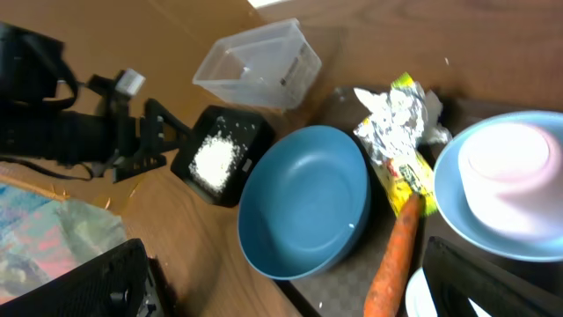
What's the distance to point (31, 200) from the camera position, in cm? 80.2
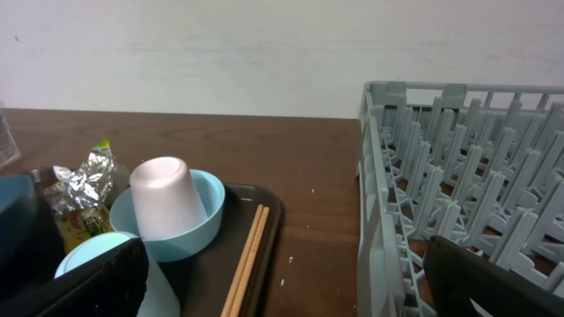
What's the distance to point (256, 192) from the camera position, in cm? 37.8
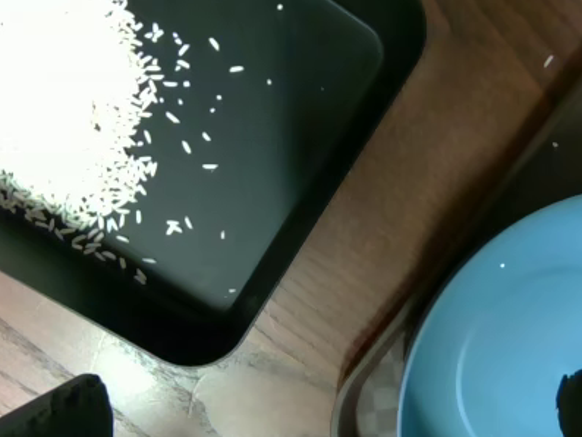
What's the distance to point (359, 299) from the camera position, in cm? 24.1
